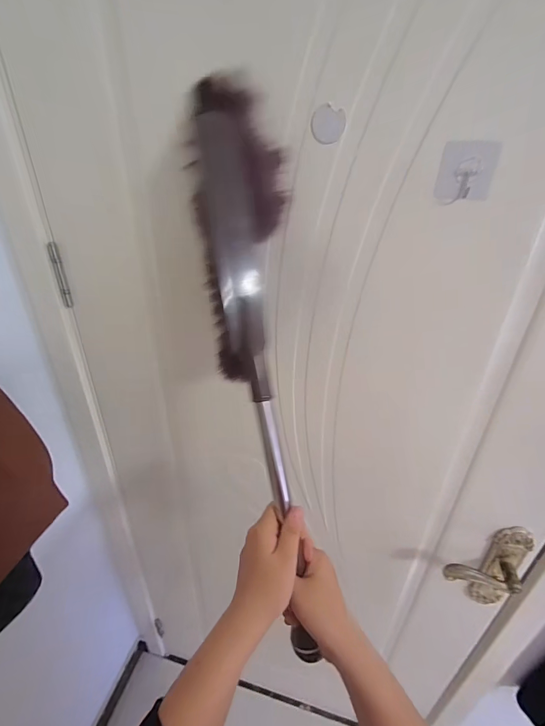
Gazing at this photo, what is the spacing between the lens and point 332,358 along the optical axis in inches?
19.64

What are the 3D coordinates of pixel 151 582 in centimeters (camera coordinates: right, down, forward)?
(-36.2, 65.9, 100.3)

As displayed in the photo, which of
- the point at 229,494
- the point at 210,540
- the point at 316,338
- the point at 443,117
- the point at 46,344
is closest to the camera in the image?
the point at 443,117

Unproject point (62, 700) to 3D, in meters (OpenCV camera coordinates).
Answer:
(-0.574, 0.922, 0.913)

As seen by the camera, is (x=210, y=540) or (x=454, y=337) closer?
(x=454, y=337)

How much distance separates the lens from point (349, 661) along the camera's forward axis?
0.326 meters

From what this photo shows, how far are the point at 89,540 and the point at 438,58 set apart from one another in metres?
1.342

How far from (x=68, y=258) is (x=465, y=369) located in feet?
2.080

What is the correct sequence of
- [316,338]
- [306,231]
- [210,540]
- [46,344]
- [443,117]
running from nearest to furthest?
[443,117]
[306,231]
[316,338]
[46,344]
[210,540]

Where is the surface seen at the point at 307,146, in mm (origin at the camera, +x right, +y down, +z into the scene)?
(40, -251, 387)

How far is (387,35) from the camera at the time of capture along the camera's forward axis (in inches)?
12.94

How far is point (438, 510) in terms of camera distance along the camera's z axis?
0.583 meters

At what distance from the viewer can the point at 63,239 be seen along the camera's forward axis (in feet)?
1.770

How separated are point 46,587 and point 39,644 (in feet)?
0.442

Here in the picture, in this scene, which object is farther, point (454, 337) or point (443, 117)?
point (454, 337)

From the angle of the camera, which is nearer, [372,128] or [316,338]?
[372,128]

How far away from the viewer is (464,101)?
337 mm

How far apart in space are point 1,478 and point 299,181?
54.8 cm

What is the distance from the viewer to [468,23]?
0.313m

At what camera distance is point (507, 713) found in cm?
99.5

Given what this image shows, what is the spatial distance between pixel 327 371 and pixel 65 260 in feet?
1.525

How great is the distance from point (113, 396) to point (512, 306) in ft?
2.195

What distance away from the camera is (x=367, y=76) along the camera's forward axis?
1.131ft
